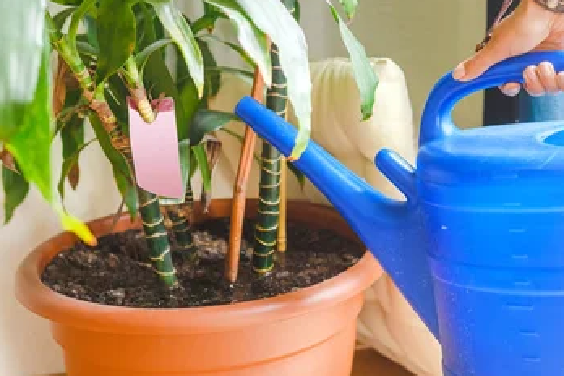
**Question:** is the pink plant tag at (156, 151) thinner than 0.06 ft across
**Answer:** No

